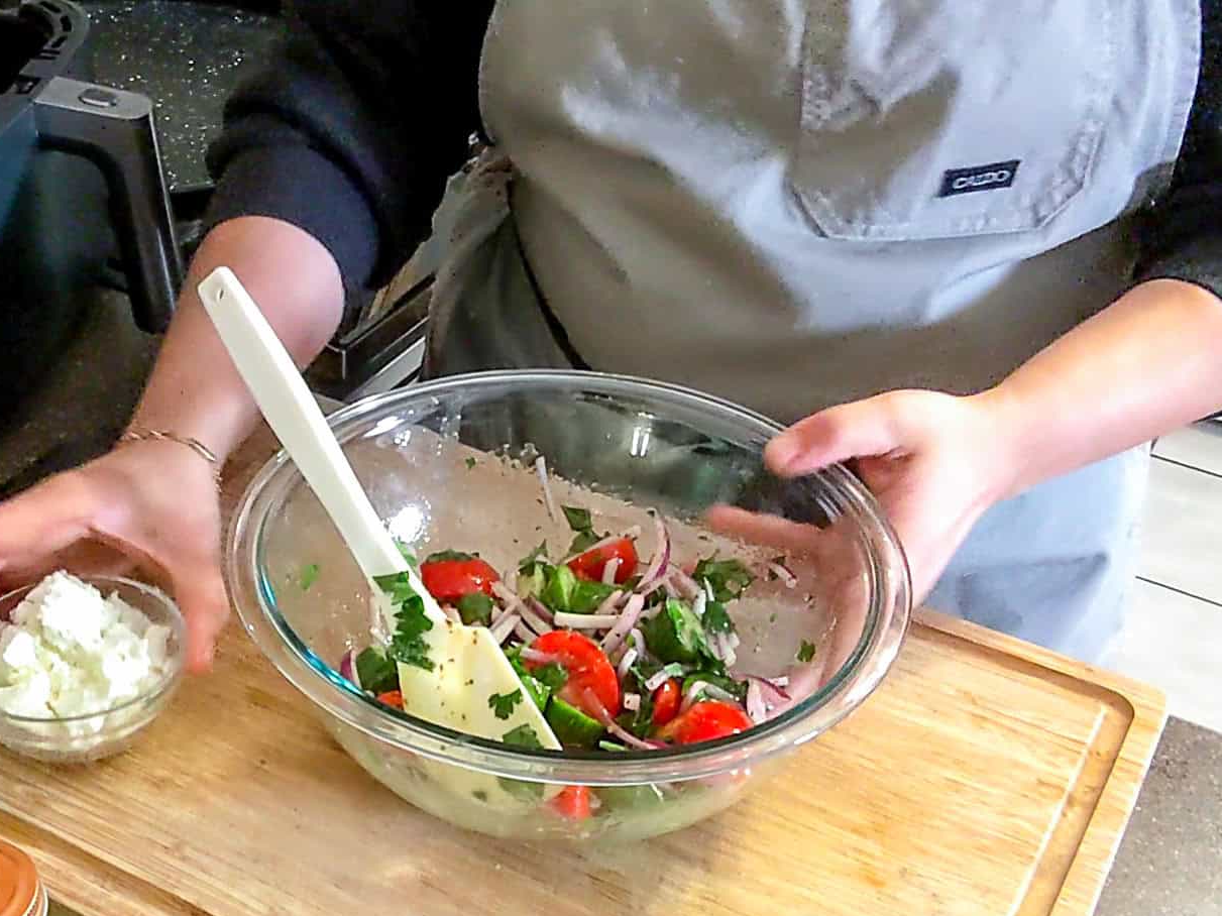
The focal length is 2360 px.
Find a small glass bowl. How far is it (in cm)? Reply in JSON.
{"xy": [73, 727], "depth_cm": 88.4}
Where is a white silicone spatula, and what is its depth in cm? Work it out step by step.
Location: (367, 536)
Edges: (207, 278), (505, 738)
Span in the image = √((505 − 207)² + (738 − 278)²) = 548 px
Actual span ≈ 20.8 cm
Distance from the camera = focal length × actual span / span in the image = 2360 × 20.8 / 548 = 89.6 cm
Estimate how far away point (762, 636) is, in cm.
96.3
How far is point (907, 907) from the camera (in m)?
0.873
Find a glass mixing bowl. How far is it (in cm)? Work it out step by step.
Location: (506, 513)
Edges: (226, 557), (908, 606)
Span in the image = √((908 − 226)² + (606 − 557)²) = 684 px
Actual span ≈ 27.7 cm
Distance from the camera = focal length × actual span / span in the image = 2360 × 27.7 / 684 = 95.6 cm
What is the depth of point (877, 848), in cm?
89.2
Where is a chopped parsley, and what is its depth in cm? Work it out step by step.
Location: (406, 621)
Edges: (395, 574), (419, 669)
Span in the image = √((419 − 395)² + (669 − 574)²) = 98 px
Actual span ≈ 3.8 cm
Distance from the camera = focal length × actual span / span in the image = 2360 × 3.8 / 98 = 91.5 cm
